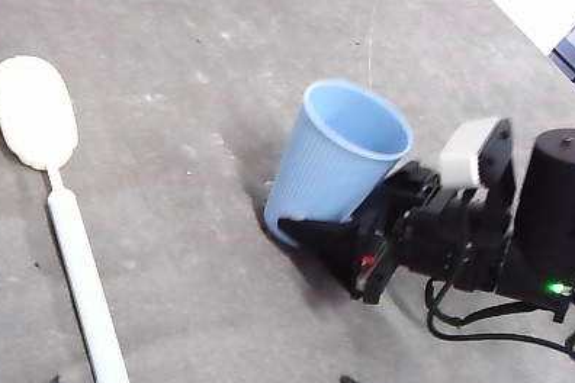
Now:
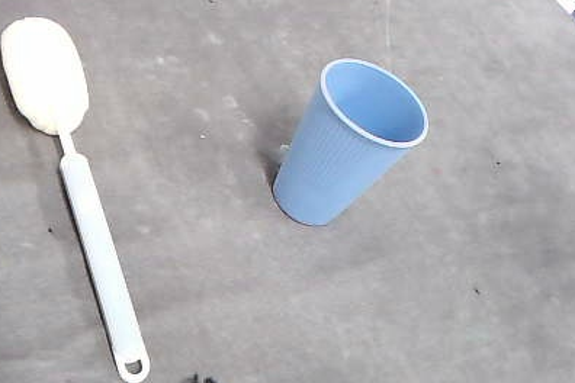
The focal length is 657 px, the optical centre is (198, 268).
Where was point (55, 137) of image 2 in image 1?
[44, 172]
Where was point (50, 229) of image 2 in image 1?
[36, 264]
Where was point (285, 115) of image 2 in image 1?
[270, 152]
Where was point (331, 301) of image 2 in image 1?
[315, 336]
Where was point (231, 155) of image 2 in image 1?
[217, 191]
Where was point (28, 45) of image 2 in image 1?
[18, 83]
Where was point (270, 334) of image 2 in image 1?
[255, 369]
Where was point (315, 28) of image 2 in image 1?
[300, 67]
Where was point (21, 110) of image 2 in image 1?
[9, 146]
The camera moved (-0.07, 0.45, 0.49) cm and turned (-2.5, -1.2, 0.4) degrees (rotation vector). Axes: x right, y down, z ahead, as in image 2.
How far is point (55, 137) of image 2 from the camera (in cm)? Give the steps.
In image 1: (44, 172)
Lens distortion: small
Without the rotation = (44, 172) rotated by (2.5, 1.2, -0.4) degrees = (57, 144)
Shift in y = 144 - 137 = 7 px, too small to triangulate
Estimated depth ≈ 48.1 cm
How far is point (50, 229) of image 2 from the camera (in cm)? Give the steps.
In image 1: (36, 264)
Lens distortion: small
Without the rotation = (36, 264) rotated by (2.5, 1.2, -0.4) degrees = (50, 236)
Shift in y = 236 - 229 = 7 px, too small to triangulate
Estimated depth ≈ 43.5 cm
